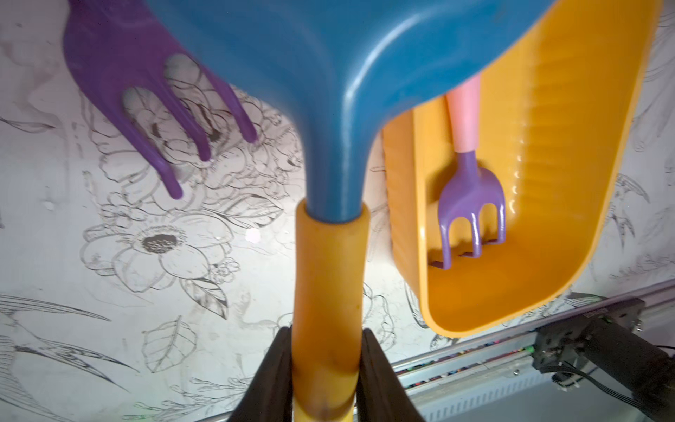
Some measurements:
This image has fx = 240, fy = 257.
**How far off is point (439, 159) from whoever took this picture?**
Close to 207mm.

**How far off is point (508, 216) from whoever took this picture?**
Close to 243mm.

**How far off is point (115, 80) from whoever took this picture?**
Close to 135mm.

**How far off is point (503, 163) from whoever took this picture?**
Close to 225mm.

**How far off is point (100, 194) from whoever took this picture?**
Close to 158mm.

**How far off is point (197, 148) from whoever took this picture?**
Close to 162mm.

